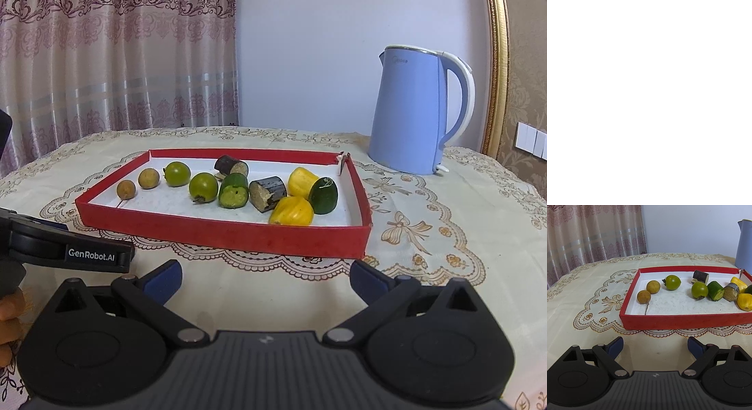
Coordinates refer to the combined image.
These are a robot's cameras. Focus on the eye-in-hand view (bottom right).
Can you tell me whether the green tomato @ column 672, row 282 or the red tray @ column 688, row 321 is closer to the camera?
Closer: the red tray
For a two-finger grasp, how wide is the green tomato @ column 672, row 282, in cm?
Maybe 3.5 centimeters.
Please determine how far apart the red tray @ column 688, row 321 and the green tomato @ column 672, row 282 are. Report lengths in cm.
11.3 centimeters
